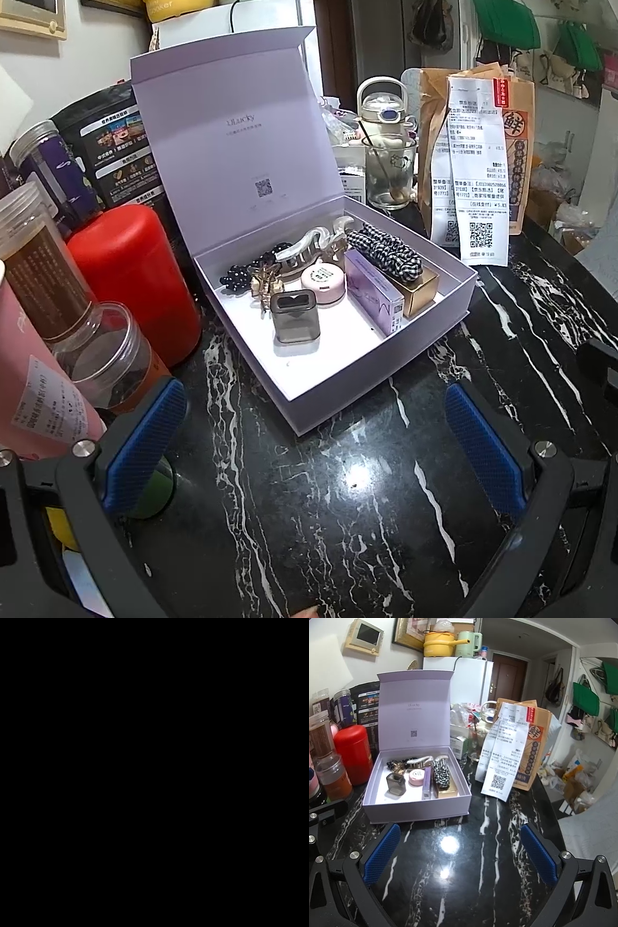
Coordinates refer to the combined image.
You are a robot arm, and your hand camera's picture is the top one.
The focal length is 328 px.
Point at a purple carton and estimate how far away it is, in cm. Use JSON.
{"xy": [375, 299], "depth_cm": 31.4}
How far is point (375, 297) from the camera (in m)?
0.312
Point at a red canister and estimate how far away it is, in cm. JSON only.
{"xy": [132, 277], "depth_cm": 24.5}
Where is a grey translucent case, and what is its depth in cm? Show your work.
Pixel: (296, 318)
Opposite edges: (273, 320), (318, 313)
Span in the image = √((318 − 273)² + (320 − 313)²) = 46 px
True span ≈ 4.4 cm
Distance = focal length × true span / span in the image = 328 × 4.4 / 46 = 31.4 cm
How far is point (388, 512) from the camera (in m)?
0.198
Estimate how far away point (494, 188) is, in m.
0.359
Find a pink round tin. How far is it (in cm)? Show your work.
Pixel: (324, 284)
Opposite edges: (311, 266), (340, 299)
Span in the image = √((340 − 311)² + (299 − 266)²) = 44 px
True span ≈ 5.2 cm
Distance = focal length × true span / span in the image = 328 × 5.2 / 44 = 38.8 cm
